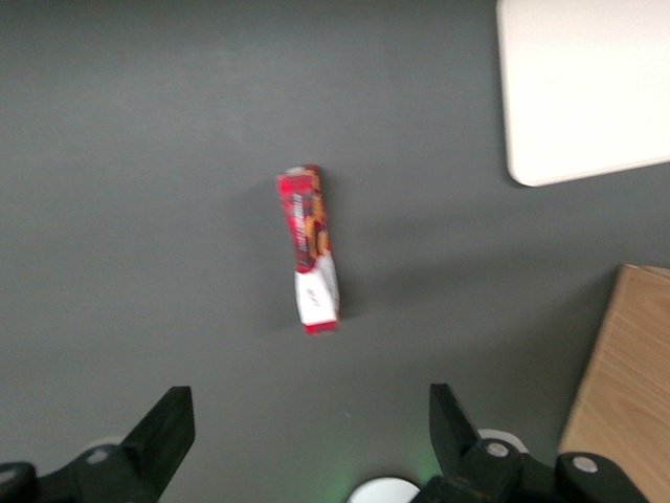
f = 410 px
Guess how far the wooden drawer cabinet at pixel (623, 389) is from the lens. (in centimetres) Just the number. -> 60.5
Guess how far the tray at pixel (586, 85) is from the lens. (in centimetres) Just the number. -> 54.7
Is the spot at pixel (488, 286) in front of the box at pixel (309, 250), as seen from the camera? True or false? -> False.
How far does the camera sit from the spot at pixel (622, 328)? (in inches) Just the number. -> 24.3
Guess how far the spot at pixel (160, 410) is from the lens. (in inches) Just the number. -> 4.9
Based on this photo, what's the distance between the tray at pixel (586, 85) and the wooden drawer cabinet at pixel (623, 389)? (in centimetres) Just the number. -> 44.4
